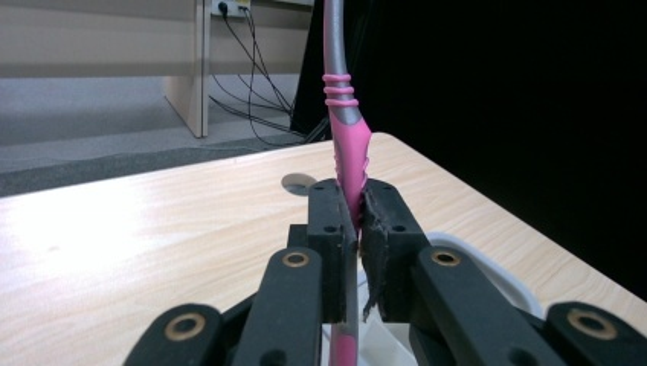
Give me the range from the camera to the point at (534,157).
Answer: 774 millimetres
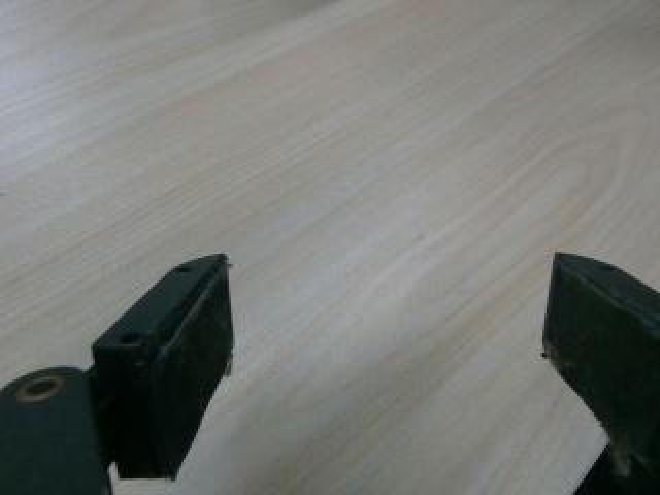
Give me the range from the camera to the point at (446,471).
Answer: 116 millimetres
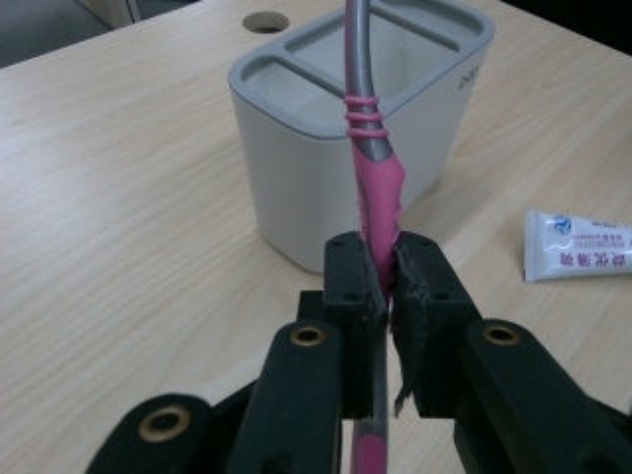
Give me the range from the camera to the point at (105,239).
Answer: 279 millimetres
